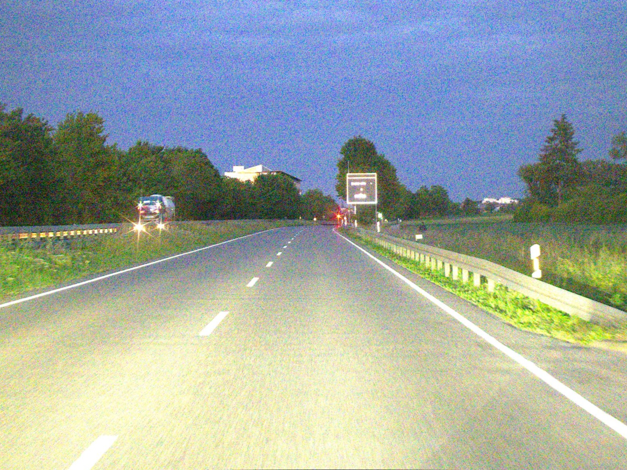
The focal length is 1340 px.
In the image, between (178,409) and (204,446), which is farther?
(178,409)

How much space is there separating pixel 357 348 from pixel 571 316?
5.05 m

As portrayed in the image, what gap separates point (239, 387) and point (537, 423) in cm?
298

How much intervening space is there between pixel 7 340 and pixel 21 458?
7572mm

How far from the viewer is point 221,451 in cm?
862

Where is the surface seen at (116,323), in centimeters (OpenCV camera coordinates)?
(-268, 119, 1827)

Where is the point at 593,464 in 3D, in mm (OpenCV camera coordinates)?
(1729, 1406, 8267)

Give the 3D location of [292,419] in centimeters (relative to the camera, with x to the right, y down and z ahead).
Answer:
(-16, 138, 1013)

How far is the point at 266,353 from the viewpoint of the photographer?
14.6m

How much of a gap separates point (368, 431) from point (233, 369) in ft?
12.3

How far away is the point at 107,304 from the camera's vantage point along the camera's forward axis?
21.7m

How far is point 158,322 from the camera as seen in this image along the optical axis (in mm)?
18505

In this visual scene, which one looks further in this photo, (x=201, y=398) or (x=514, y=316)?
(x=514, y=316)

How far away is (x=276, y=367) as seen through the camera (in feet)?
43.6

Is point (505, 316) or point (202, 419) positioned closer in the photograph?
point (202, 419)

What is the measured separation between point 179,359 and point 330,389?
9.25ft

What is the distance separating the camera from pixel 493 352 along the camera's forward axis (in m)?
14.9

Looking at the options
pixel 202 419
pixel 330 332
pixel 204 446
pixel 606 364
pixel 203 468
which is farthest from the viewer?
pixel 330 332

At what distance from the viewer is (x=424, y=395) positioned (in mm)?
11354

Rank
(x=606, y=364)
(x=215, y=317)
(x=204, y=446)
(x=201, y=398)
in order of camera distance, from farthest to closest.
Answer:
(x=215, y=317), (x=606, y=364), (x=201, y=398), (x=204, y=446)

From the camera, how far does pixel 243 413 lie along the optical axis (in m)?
10.2

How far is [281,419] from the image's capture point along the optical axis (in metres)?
9.95

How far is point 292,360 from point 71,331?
4.07 meters
